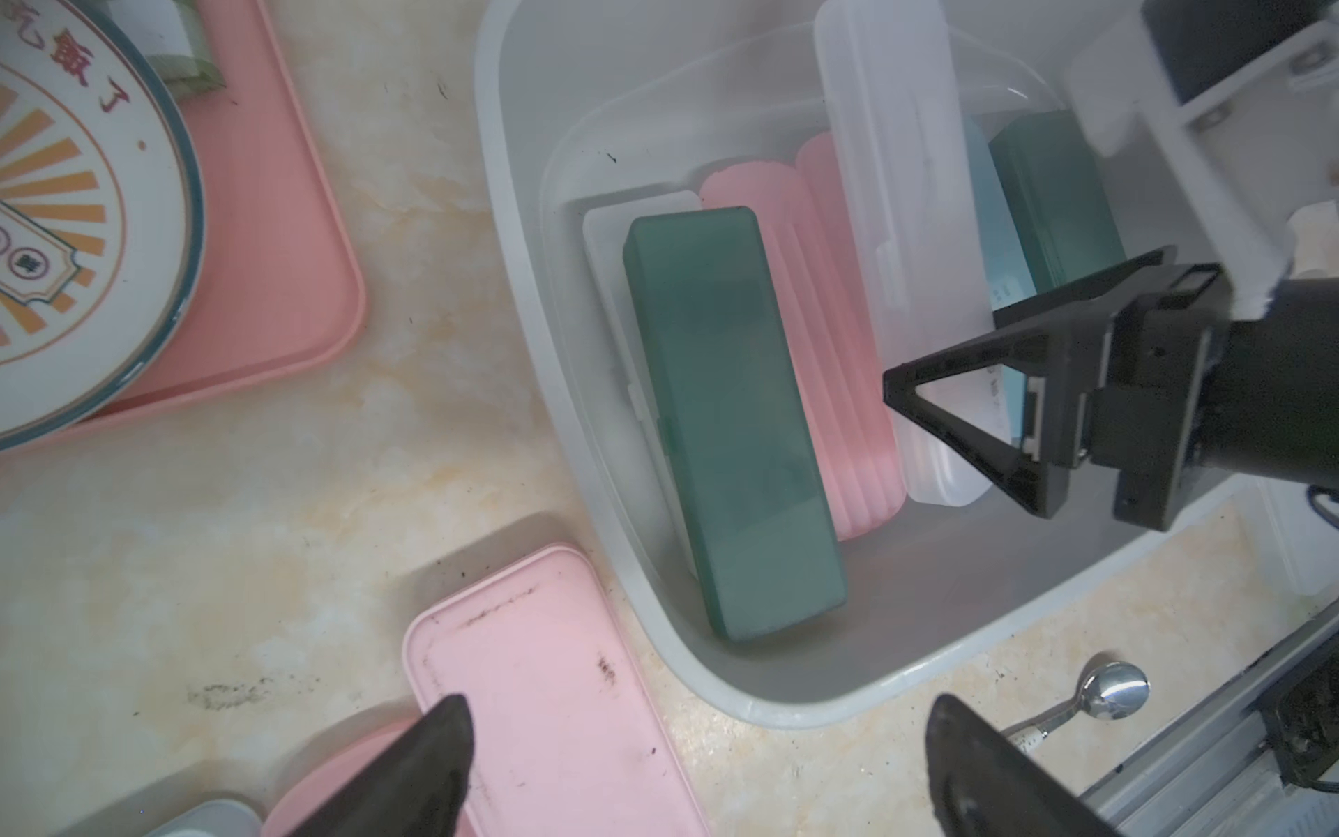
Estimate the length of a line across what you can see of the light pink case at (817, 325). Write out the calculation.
Actual size ≈ 21.3 cm
Opposite edges: (763, 162), (882, 522)
Size in the image = sqrt((882 - 763)^2 + (522 - 162)^2) = 379 px
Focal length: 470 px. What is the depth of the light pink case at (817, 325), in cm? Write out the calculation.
Distance = focal length * actual size / size in the image = 470 * 21.3 / 379 = 26.4 cm
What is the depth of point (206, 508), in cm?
21.4
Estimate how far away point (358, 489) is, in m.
0.230
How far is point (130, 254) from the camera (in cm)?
20.4
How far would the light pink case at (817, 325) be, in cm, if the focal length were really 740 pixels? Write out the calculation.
Distance = focal length * actual size / size in the image = 740 * 21.3 / 379 = 41.6 cm
